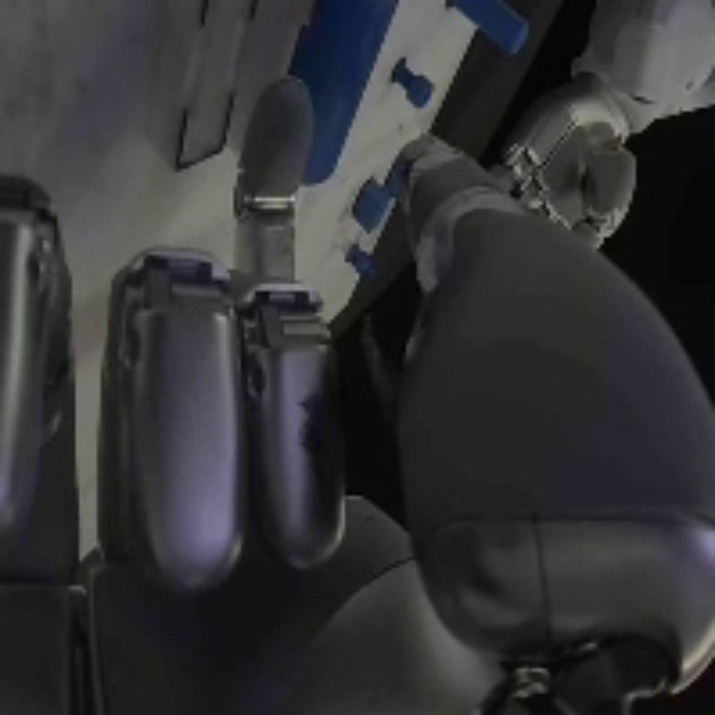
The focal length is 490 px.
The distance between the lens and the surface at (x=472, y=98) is 0.423 m.
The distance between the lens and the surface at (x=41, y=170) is 0.095 m.
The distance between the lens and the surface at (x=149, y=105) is 0.113 m.
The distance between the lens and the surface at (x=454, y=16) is 0.242 m.
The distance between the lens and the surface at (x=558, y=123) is 0.356 m.
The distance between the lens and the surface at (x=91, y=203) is 0.117 m.
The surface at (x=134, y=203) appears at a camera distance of 0.133 m.
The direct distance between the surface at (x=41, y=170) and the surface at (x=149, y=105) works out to 0.033 m.
